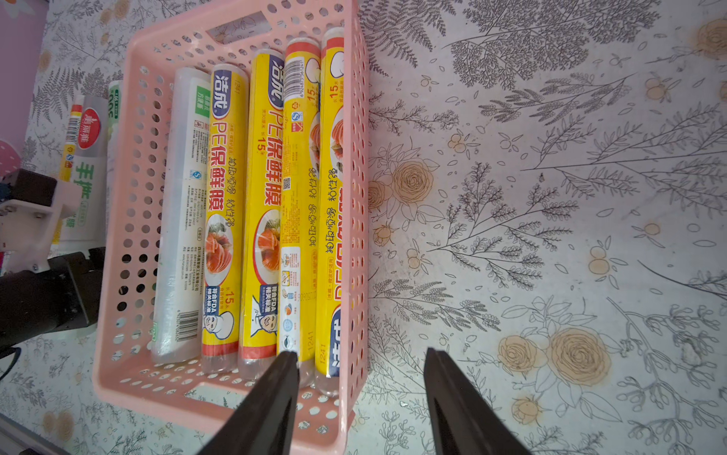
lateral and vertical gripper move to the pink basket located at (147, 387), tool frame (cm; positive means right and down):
-19, 14
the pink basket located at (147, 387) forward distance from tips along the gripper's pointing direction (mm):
82
